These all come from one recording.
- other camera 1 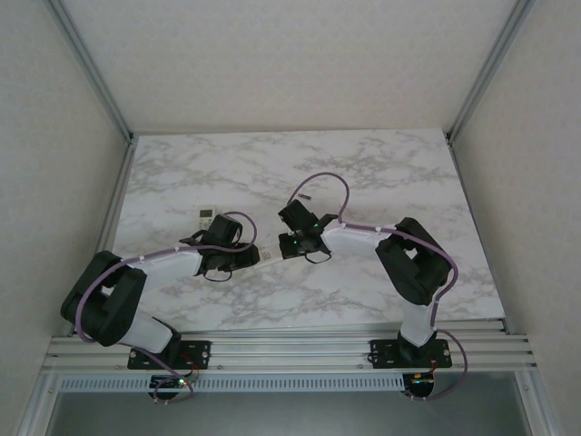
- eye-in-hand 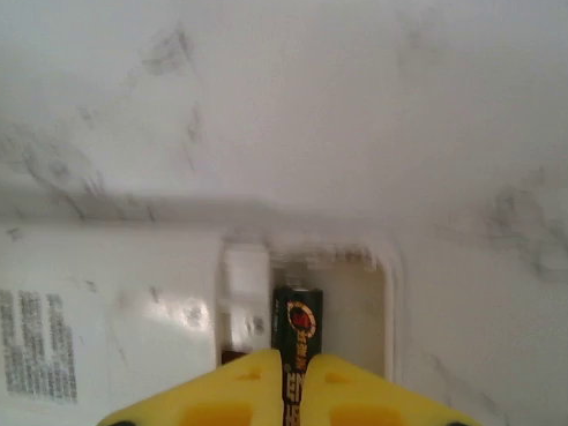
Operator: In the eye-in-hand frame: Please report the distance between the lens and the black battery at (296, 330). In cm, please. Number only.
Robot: 9.6
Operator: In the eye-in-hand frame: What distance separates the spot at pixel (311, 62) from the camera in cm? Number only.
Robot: 9.9
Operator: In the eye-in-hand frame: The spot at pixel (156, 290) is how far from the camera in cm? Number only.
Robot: 9.9
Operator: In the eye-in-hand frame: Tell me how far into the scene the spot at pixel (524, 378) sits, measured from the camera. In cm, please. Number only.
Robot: 9.3
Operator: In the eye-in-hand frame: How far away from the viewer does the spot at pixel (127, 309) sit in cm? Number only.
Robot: 10.0
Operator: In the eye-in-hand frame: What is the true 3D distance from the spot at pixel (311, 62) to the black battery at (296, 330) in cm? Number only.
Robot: 5.8
